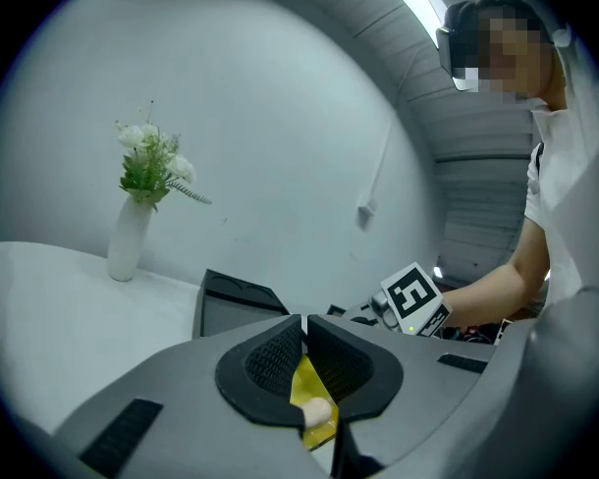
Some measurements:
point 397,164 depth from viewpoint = 84.7 cm.
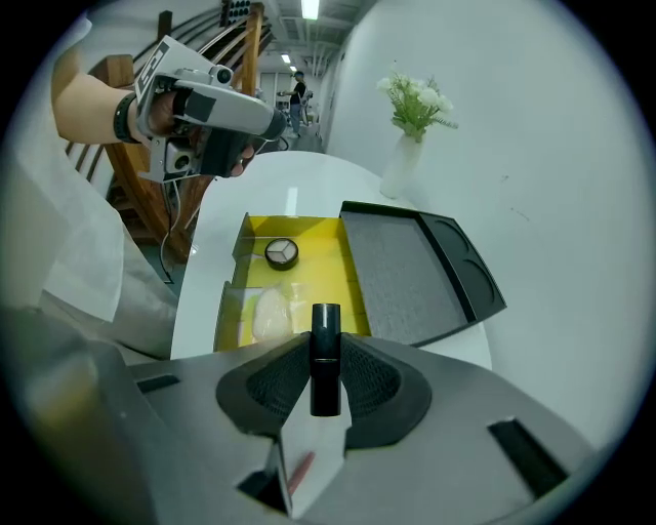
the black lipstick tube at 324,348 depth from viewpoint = 10.6 cm.
